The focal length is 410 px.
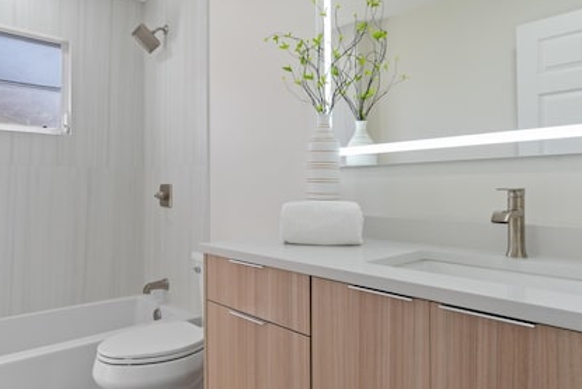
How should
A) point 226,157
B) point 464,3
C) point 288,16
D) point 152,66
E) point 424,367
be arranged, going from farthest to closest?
point 152,66 → point 226,157 → point 288,16 → point 464,3 → point 424,367

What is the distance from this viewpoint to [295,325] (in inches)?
41.8

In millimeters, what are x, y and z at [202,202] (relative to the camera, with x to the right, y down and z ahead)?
(-538, 53, 2411)

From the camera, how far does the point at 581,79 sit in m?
1.16

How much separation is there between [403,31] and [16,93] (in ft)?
7.64

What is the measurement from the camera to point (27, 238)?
2416 mm

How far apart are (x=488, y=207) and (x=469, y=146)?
20 centimetres

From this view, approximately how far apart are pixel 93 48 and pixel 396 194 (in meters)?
2.36

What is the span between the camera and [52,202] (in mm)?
2533

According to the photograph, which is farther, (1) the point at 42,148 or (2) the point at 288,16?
(1) the point at 42,148

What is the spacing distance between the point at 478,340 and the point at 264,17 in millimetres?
1773

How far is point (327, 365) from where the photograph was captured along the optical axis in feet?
3.24

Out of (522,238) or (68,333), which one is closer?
(522,238)

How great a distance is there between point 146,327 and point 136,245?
3.57ft

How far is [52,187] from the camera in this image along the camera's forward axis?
254 cm

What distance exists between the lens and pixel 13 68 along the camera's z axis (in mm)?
2442

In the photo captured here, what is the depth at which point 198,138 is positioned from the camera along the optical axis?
8.07ft

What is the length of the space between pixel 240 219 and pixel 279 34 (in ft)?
3.07

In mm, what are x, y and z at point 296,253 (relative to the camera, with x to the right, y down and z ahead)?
(11, 172, 1184)

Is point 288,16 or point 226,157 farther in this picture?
point 226,157

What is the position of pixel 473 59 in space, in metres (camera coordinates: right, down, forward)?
(0.57, -0.43, 1.37)

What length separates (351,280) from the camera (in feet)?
3.09

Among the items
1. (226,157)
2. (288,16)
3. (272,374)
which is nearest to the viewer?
(272,374)
